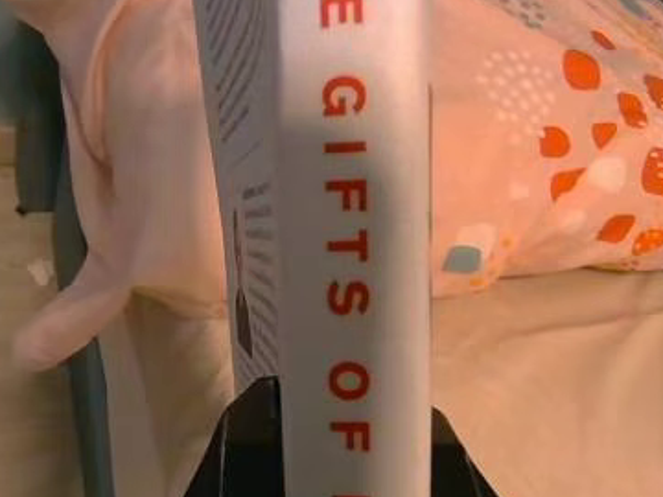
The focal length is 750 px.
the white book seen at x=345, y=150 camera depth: 0.063 metres
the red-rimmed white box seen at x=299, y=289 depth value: Not in the image
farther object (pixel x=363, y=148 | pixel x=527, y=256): Pixel x=527, y=256
